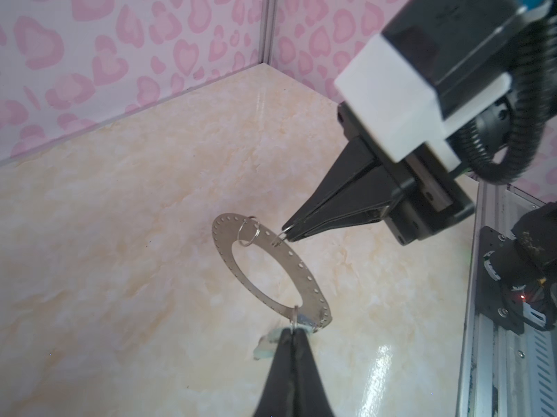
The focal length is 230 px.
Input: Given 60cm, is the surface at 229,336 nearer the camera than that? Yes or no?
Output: Yes
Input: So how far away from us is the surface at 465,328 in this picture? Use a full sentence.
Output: Measured from the camera, the surface at 465,328 is 34.3cm away.
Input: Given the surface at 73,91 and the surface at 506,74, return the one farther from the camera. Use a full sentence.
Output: Between the surface at 73,91 and the surface at 506,74, the one lying at greater depth is the surface at 73,91.
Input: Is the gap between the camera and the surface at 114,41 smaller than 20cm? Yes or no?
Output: No
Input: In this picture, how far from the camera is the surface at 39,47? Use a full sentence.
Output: The estimated depth of the surface at 39,47 from the camera is 38.0cm.
